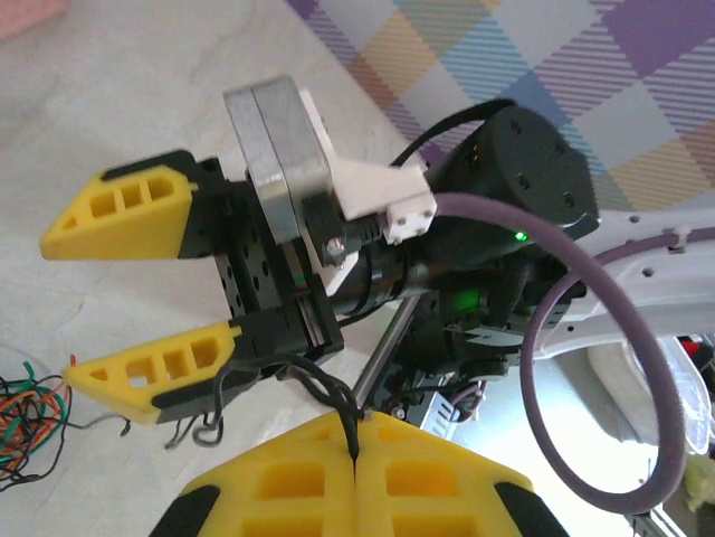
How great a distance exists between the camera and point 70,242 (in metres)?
0.173

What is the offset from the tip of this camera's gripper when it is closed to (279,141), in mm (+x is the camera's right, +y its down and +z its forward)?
(-22, -73, 37)

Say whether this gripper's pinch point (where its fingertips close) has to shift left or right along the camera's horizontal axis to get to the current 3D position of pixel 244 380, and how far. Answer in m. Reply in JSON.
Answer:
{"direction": "left", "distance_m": 0.040}

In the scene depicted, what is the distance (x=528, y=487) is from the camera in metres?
0.062

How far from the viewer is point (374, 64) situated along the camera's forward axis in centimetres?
65.0

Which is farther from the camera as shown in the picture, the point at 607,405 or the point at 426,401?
the point at 607,405

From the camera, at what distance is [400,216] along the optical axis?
13.4 centimetres

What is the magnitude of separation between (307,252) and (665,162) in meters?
0.577

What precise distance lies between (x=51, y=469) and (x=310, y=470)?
1.012 feet

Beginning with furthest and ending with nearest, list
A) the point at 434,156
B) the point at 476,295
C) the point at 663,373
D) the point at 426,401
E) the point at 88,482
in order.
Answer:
the point at 434,156 → the point at 426,401 → the point at 88,482 → the point at 476,295 → the point at 663,373

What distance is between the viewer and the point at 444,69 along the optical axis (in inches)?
23.94

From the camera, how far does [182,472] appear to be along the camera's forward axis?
0.340 metres

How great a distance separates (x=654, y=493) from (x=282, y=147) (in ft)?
0.497

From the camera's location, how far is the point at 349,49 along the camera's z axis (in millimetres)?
654

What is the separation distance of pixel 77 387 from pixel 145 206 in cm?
7.3

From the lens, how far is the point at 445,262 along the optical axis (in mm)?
214

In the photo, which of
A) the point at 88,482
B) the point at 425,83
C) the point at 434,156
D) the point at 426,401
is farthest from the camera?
the point at 434,156

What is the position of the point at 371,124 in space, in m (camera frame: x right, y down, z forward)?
(0.028, -0.197, 0.595)

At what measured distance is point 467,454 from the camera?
0.071 meters

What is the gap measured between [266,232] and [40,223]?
0.256 metres

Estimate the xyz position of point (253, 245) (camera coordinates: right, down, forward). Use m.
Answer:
(-0.042, -0.011, 0.190)

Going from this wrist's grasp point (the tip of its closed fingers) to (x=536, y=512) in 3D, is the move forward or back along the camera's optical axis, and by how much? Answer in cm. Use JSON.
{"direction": "back", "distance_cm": 3.7}

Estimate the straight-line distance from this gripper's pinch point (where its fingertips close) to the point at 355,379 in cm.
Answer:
37.3

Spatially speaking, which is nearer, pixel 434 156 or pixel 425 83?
pixel 425 83

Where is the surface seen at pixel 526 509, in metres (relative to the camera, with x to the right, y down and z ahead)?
(0.023, 0.031, 0.056)

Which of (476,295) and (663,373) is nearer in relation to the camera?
(663,373)

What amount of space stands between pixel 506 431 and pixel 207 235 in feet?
1.649
